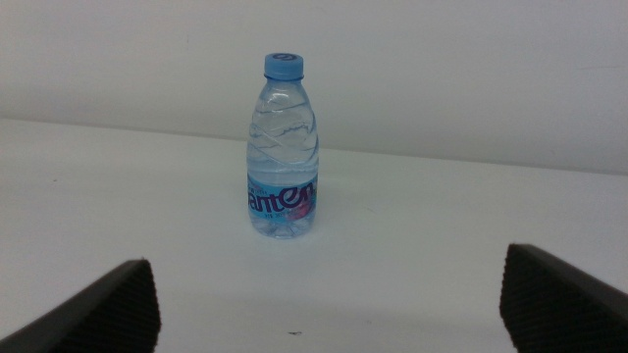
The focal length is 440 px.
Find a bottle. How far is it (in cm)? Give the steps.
Location: (282, 148)
Edges: (282, 53), (282, 237)
Size in the image = 237 − 53 = 184 px
Physical size ≈ 16.3 cm
Depth = focal length × physical size / size in the image = 440 × 16.3 / 184 = 39.0 cm
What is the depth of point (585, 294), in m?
0.091
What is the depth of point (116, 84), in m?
0.619
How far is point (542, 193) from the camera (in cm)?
52.4
